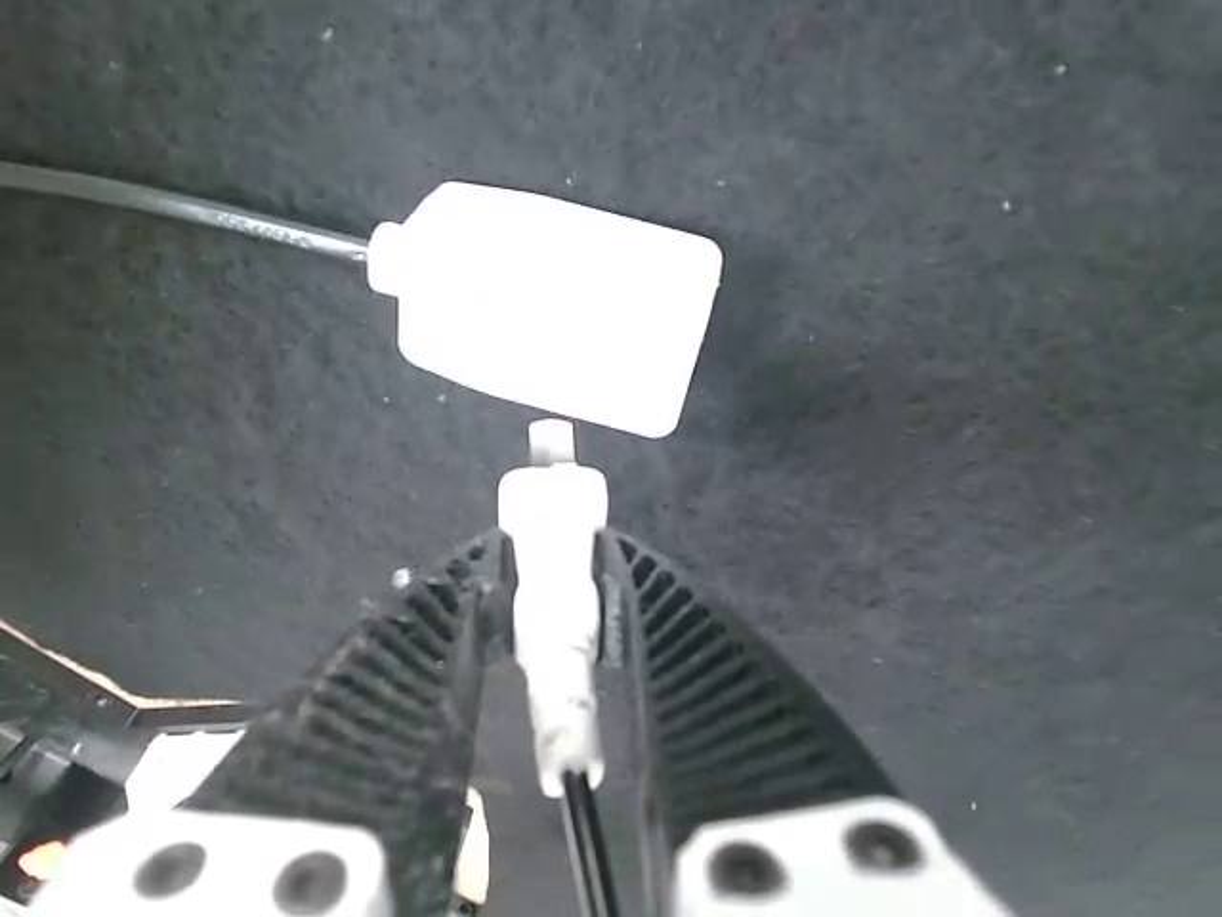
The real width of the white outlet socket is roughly 0.034 meters.
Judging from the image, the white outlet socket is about 0.056 meters long.
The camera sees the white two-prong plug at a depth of 0.132 meters.
